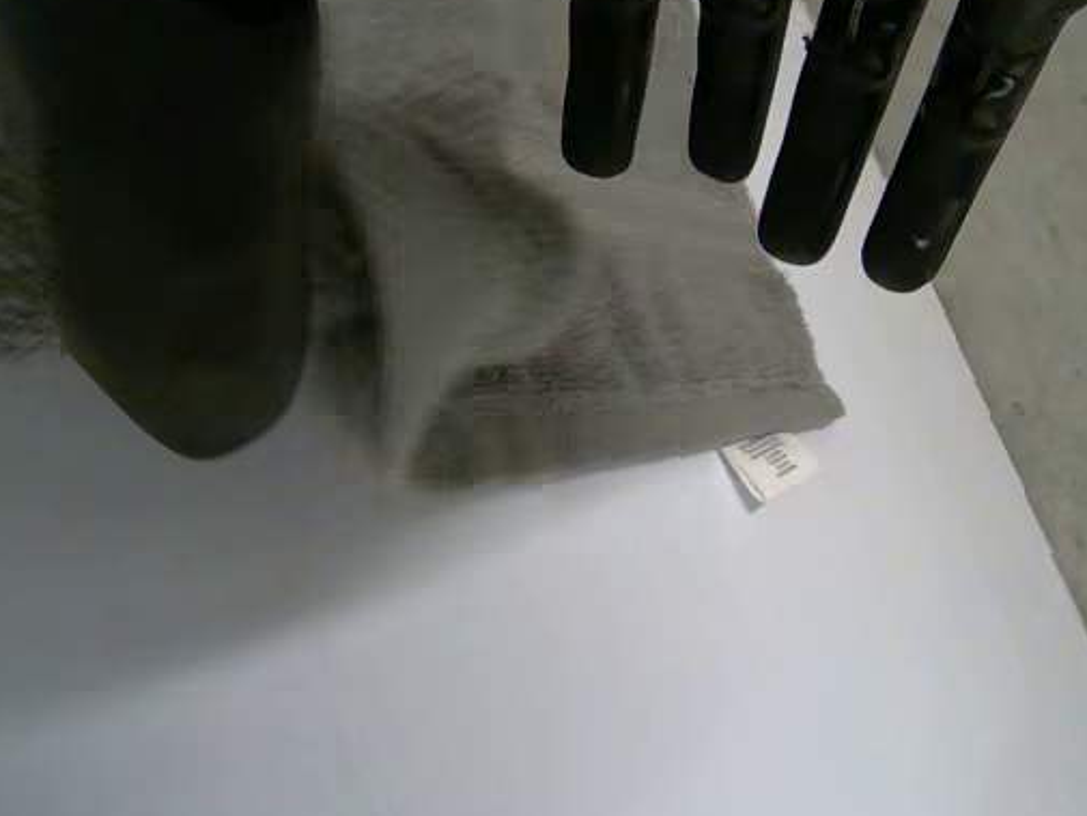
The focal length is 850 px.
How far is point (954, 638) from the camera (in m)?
0.375
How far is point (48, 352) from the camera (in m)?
0.135
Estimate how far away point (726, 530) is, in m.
0.267
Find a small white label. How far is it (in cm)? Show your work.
Location: (769, 468)
Endpoints: (754, 438), (785, 489)
Apparent size = √((785 - 754)² + (489 - 438)²) = 60 px
Real size ≈ 2.3 cm
Distance = focal length · real size / apparent size = 850 · 2.3 / 60 = 32.6 cm
